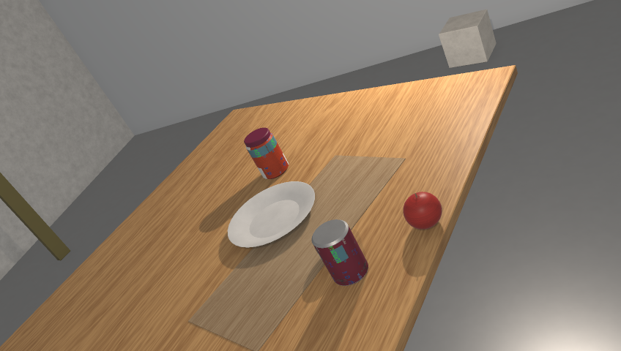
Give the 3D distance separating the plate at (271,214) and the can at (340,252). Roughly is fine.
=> 0.39m
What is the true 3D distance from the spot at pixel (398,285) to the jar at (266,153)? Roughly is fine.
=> 0.60m
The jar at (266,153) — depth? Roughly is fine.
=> 1.42m
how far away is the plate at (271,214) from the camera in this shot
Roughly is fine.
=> 1.31m
